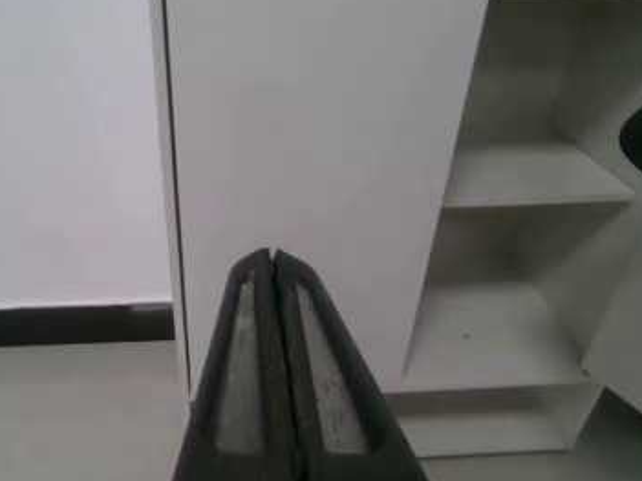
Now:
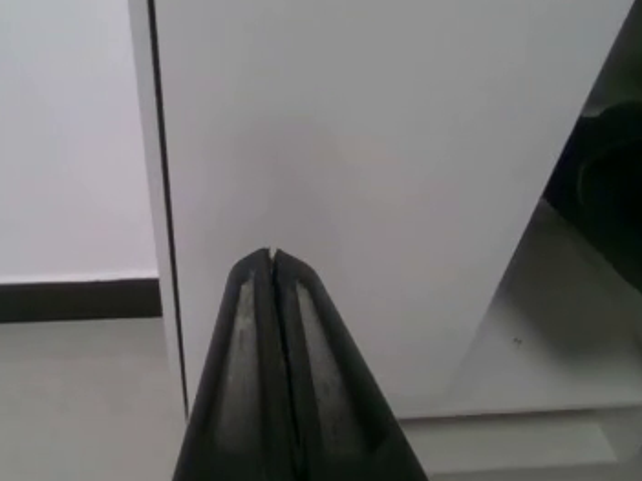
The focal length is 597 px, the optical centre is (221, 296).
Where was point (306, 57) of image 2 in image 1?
[273, 89]
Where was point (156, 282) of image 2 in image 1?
[164, 306]
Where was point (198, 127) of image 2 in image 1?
[203, 136]
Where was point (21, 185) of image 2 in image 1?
[57, 221]
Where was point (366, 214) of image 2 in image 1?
[322, 204]
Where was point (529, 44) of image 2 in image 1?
[417, 81]
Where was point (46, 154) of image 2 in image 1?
[80, 195]
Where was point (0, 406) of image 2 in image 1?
[30, 409]
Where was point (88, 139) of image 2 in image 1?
[114, 183]
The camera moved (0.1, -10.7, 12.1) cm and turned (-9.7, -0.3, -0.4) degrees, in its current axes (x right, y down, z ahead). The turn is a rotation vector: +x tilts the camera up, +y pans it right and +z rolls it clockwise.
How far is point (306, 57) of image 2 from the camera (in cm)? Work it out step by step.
In image 1: (273, 89)
Lens distortion: small
Corrected for the turn = (273, 89) rotated by (9.7, 0.3, 0.4) degrees = (282, -32)
Shift in y = -32 - 57 = -89 px
Pixels from centre = -32 - 296 = -328 px
Depth = (focal length * move down - pixels from centre * move ahead) / shift = (597 * (-10.7) - (-328) * 12.1) / (-89) = (-6387.9 - (-3968.8)) / (-89) = -2419.1 / (-89) = 27.2 cm
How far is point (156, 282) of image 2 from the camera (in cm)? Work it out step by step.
In image 1: (164, 306)
Lens distortion: small
Corrected for the turn = (164, 306) rotated by (9.7, 0.3, 0.4) degrees = (167, 204)
Shift in y = 204 - 282 = -78 px
Pixels from centre = 204 - 296 = -92 px
Depth = (focal length * move down - pixels from centre * move ahead) / shift = (597 * (-10.7) - (-92) * 12.1) / (-78) = (-6387.9 - (-1113.2)) / (-78) = -5274.7 / (-78) = 67.6 cm
